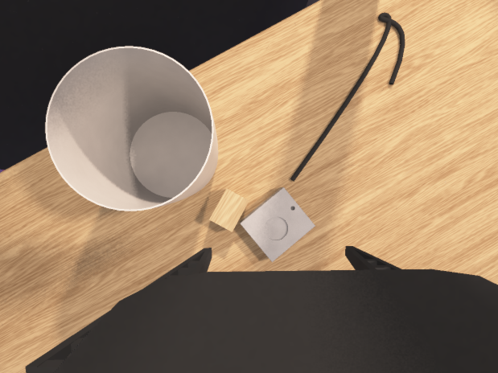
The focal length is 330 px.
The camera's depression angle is 87°.
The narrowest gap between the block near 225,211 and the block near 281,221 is 4 millimetres.
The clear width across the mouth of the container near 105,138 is 126 millimetres.
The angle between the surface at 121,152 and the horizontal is 87°.
